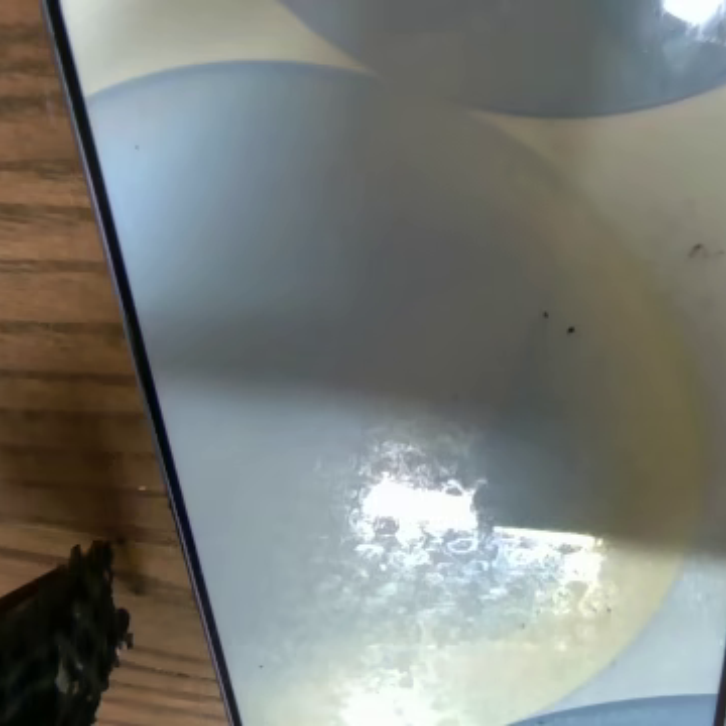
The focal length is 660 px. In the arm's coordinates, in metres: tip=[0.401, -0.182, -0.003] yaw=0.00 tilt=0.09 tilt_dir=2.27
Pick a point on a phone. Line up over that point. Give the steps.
Phone: pixel (458, 202)
Going straight down, the gripper lands at: (420, 596)
Offset right in the image ≈ 0.004 m
Offset up in the image ≈ 0.056 m
Image right, in the arm's axes = (cos(yaw), sin(yaw)) = (cos(0.00), sin(0.00)) = (1.000, 0.000)
Image up, in the arm's axes = (-sin(yaw), cos(yaw)) = (0.000, 1.000)
Move = offset right × image right + offset up × image up = 0.004 × (1.000, 0.000) + 0.056 × (0.000, 1.000) = (0.004, 0.056) m
Goal = tip + move = (0.401, -0.182) + (0.004, 0.056) = (0.405, -0.126) m
Length of the move = √(0.004² + 0.056²) = 0.056 m
Lined up before moving (within 0.02 m)? 0.056 ≥ 0.02, so no
